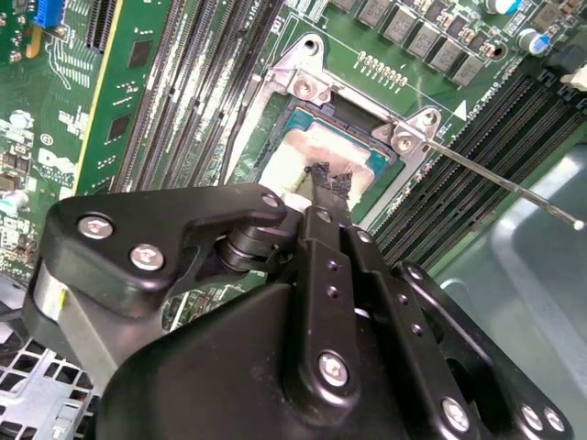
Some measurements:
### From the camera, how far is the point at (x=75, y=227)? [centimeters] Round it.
7 centimeters.

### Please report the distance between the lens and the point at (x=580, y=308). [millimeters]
131 millimeters.

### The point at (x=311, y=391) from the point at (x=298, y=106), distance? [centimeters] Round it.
11 centimeters.

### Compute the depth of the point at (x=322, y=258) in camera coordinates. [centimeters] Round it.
9 centimeters.

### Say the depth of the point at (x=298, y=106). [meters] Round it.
0.14 meters.

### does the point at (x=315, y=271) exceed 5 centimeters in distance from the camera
Yes.

